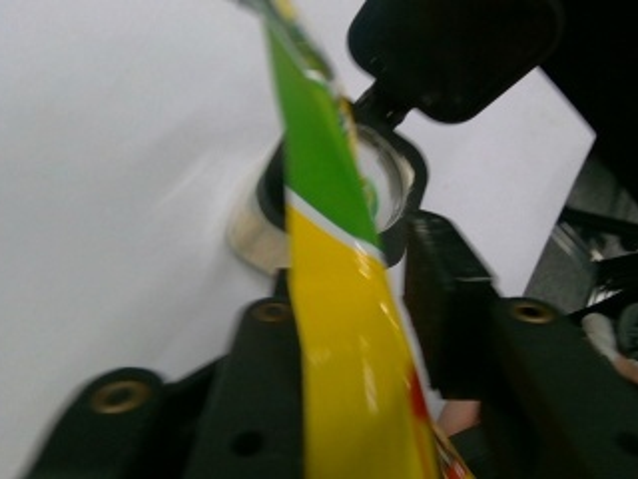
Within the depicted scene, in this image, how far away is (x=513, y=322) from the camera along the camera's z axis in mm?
71

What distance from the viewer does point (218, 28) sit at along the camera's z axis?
28.6 centimetres

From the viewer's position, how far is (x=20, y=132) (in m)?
0.22

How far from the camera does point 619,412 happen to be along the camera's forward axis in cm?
5.3

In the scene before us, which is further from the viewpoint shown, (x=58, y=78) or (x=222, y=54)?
(x=222, y=54)

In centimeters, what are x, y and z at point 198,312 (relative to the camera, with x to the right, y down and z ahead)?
(-6.5, 3.9, 23.5)

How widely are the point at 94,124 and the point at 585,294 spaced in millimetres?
1477

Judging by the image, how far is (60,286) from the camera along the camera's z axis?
0.21 meters

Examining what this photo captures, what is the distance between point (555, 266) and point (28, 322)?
4.609ft

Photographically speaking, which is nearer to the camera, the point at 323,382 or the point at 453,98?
the point at 323,382

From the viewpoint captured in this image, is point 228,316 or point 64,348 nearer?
point 64,348

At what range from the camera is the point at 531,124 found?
1.282ft

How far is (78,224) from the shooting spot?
22.2 centimetres

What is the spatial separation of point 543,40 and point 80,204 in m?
0.23

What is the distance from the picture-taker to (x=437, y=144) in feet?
1.11

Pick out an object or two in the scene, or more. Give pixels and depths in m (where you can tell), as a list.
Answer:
- bag [347, 330]
- jar [391, 184]: 0.216 m
- lid [453, 50]: 0.184 m

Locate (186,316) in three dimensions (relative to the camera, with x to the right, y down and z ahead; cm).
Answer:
(-7.0, 4.1, 23.2)

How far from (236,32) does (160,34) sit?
50 millimetres
